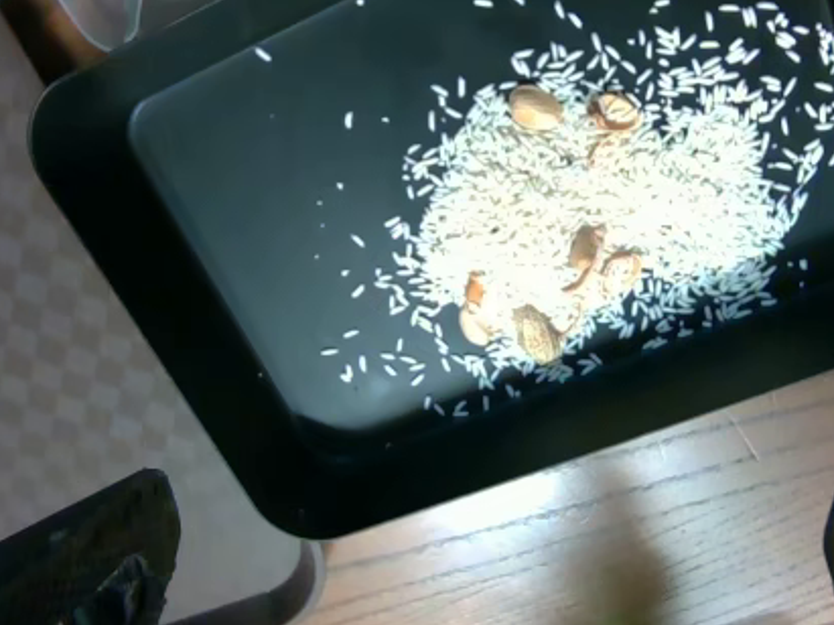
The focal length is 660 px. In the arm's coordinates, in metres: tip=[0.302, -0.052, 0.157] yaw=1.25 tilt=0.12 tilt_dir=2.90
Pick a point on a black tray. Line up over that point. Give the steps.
Black tray: pixel (185, 161)
Spot straight below the gripper: (499, 251)
Offset right in the picture ≈ -0.117 m
Offset up in the picture ≈ 0.033 m
Picture right, in the arm's axes = (cos(yaw), sin(yaw)) = (cos(1.25), sin(1.25)) = (0.315, 0.949)
Picture up, in the arm's axes = (-sin(yaw), cos(yaw)) = (-0.949, 0.315)
Move = offset right × picture right + offset up × picture up = -0.117 × (0.315, 0.949) + 0.033 × (-0.949, 0.315) = (-0.068, -0.101) m
Goal = tip + move = (0.302, -0.052) + (-0.068, -0.101) = (0.234, -0.153) m
Distance to move = √((-0.068)² + (-0.101)²) = 0.122 m
Lined up before the move (within 0.02 m)? 0.122 ≥ 0.02, so no
